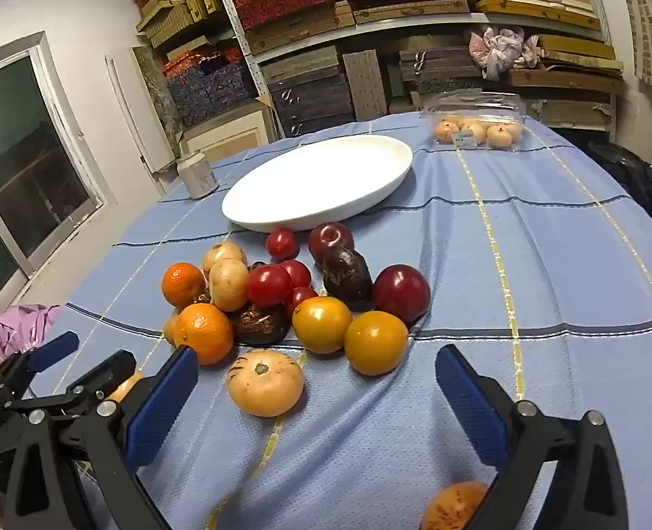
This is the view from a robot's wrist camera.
- real distance the surface at <403, 332> to the surface at <168, 386>: 5in.
- Euclidean the surface at <327, 199>–the surface at <141, 182>: 58in.
- the surface at <141, 182> depth value: 52in.
- closer to camera (the surface at <327, 199> vs the surface at <445, 290>): The surface at <445, 290>.
